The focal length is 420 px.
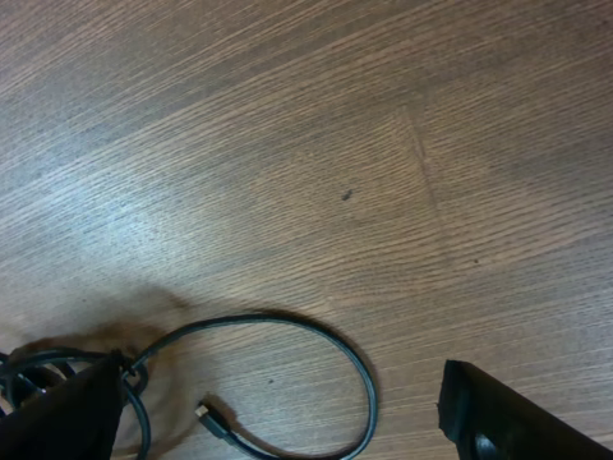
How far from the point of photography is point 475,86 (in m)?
0.214

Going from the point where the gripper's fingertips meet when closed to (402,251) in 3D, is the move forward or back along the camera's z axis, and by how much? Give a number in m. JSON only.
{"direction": "forward", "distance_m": 0.146}

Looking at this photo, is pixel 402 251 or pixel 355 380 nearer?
pixel 402 251

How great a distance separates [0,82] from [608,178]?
1.172ft

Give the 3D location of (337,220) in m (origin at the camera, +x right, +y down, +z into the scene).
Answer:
(0.018, -0.006, 0.242)

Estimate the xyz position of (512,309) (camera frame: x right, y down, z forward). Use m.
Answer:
(0.117, 0.045, 0.239)

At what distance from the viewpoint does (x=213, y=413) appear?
28.7 centimetres

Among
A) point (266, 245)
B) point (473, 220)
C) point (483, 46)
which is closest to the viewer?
point (483, 46)

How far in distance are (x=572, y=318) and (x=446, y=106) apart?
0.450 ft

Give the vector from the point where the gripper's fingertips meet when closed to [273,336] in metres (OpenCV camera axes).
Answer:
(-0.016, 0.034, 0.172)

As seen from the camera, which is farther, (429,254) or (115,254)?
(115,254)

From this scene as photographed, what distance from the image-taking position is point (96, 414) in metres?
0.080

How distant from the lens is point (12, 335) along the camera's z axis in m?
0.301

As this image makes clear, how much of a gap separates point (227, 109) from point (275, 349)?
153 millimetres

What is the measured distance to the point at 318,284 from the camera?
253 millimetres

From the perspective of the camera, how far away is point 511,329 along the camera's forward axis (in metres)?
0.242

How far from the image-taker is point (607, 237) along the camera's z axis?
0.730 ft

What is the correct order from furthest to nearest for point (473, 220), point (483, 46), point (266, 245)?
point (266, 245), point (473, 220), point (483, 46)

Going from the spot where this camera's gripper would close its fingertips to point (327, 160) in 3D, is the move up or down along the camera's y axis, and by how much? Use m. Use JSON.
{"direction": "up", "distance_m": 0.074}

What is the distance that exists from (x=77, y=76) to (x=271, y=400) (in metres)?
0.242

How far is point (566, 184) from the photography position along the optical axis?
21.9cm

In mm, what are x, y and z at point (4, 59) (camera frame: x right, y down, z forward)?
(-190, -107, 249)

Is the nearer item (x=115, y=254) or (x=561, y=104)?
(x=561, y=104)

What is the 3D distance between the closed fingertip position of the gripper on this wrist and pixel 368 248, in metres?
0.156

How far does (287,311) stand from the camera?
261mm

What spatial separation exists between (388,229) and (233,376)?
0.144 metres

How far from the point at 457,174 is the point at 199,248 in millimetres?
158
